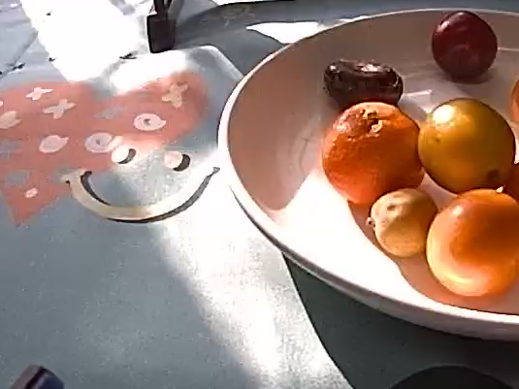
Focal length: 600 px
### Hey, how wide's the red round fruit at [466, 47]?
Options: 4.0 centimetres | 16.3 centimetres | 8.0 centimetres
4.0 centimetres

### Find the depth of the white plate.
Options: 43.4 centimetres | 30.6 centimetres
30.6 centimetres

